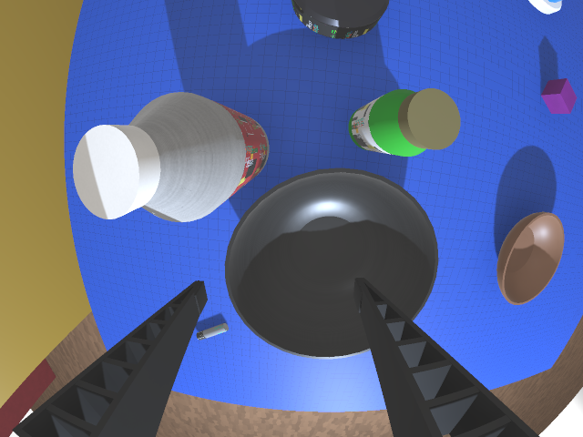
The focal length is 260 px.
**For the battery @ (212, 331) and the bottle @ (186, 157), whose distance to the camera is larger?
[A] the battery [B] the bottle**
A

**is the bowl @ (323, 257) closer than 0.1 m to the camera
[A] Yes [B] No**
B

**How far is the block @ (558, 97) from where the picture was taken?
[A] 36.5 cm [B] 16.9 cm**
B

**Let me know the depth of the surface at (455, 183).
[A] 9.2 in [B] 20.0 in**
A

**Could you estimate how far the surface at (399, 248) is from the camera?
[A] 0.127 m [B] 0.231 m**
B

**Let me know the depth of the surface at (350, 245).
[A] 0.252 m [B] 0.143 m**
A

